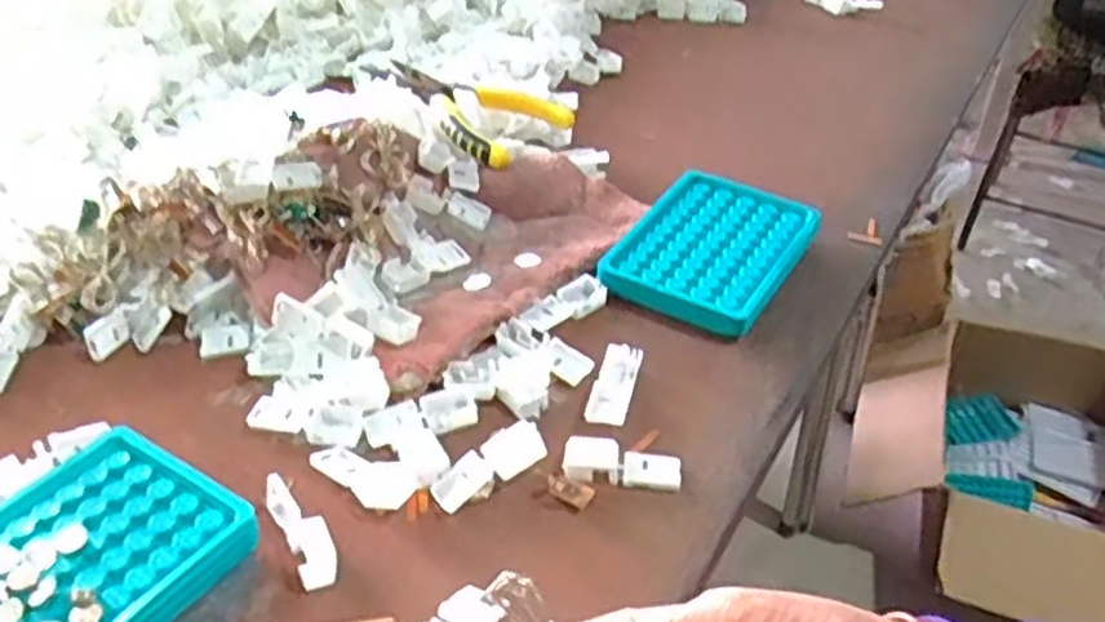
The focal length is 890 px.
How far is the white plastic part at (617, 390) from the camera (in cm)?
47.0
